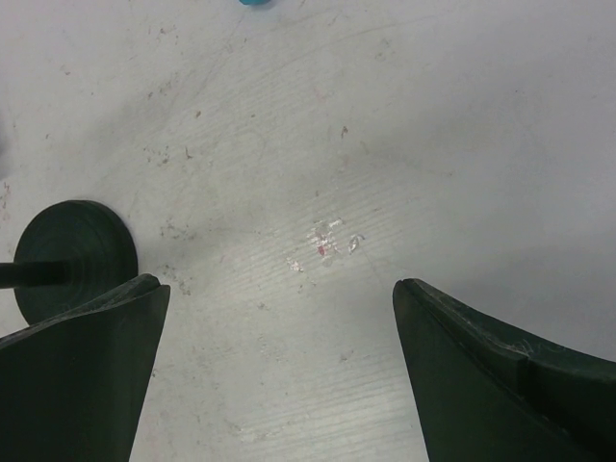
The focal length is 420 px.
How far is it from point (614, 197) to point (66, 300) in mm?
345

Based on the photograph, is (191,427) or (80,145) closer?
(191,427)

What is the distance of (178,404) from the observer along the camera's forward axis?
0.282m

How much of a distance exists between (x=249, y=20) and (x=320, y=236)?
15.6cm

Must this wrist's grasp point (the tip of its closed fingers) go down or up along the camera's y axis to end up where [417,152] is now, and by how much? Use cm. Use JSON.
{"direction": "up", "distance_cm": 6.4}

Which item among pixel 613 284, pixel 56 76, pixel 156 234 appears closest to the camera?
pixel 613 284

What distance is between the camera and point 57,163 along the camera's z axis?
0.325 m

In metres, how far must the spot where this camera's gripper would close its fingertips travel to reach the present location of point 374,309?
0.115

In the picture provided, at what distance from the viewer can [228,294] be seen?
0.276m

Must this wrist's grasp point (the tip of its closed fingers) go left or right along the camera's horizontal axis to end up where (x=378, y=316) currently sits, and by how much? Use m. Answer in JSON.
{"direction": "right", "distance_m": 0.052}

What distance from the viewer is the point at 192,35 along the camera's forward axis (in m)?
0.295

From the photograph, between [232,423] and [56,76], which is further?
[56,76]

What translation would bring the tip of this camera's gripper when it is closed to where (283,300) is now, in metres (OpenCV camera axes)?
(-0.005, 0.026, 0.116)

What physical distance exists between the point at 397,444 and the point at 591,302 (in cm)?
12.9

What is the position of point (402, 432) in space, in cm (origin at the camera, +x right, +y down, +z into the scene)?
(5.4, 11.5, 24.0)

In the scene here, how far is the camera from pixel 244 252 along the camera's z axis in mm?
274

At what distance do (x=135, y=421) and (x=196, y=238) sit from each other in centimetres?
17.4

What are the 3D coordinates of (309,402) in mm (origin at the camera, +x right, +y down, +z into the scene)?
(1, 105, 256)

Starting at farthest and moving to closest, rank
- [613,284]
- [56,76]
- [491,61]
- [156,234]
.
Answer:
1. [56,76]
2. [156,234]
3. [491,61]
4. [613,284]

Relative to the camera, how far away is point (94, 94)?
0.318 metres

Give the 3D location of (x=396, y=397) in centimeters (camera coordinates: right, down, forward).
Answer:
(5.0, 9.5, 24.2)

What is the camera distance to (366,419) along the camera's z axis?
0.808ft

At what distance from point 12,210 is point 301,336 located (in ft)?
0.884

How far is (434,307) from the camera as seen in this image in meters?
0.111

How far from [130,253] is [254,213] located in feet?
0.324

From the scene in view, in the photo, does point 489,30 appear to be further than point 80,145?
No

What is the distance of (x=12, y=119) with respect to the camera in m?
0.342
